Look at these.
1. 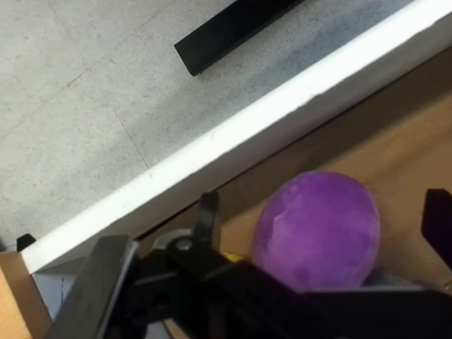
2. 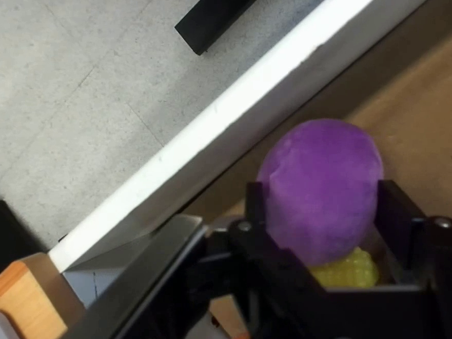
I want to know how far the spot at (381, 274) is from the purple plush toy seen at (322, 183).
~0.073 metres
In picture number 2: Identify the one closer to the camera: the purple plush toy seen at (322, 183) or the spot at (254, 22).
the purple plush toy seen at (322, 183)
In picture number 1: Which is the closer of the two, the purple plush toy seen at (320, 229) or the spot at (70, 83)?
the purple plush toy seen at (320, 229)
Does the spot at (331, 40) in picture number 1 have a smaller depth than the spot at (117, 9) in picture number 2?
yep
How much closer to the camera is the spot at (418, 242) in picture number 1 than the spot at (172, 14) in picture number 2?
0.554 metres
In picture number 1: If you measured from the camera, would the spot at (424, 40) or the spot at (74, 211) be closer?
the spot at (424, 40)
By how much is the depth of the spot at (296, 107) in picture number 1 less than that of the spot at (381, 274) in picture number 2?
0.042 metres
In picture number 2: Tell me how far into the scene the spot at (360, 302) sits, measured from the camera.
~0.086 metres
